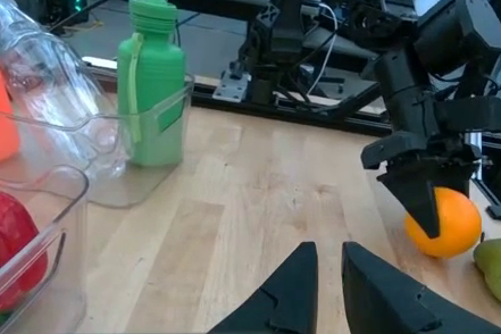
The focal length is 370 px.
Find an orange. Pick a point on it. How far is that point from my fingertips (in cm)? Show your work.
Where the fingertips would meet: at (327, 254), depth ≈ 11.0 cm
Orange: at (461, 222), depth ≈ 36.7 cm
Ahead = object depth - fingertip depth = 36.7 - 11.0 = 25.7 cm
Right of the fingertips ≈ 15.8 cm
Down from the fingertips ≈ 1.3 cm
Total distance = √(ahead² + right² + down²) = √(25.7² + 15.8² + 1.3²) = 30.2 cm
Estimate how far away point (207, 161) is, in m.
0.49
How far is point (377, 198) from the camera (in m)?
0.49
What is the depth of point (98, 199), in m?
0.38
